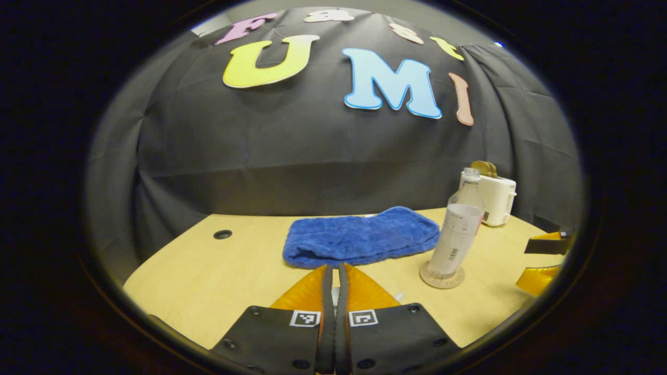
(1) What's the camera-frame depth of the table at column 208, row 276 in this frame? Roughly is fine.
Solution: 21cm.
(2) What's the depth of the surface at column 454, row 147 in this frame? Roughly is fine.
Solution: 50cm.
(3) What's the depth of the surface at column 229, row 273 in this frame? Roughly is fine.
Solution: 23cm.
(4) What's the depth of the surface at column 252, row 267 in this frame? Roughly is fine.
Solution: 27cm.
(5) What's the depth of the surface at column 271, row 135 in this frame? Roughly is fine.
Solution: 46cm.
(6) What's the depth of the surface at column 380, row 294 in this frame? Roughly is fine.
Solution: 9cm.
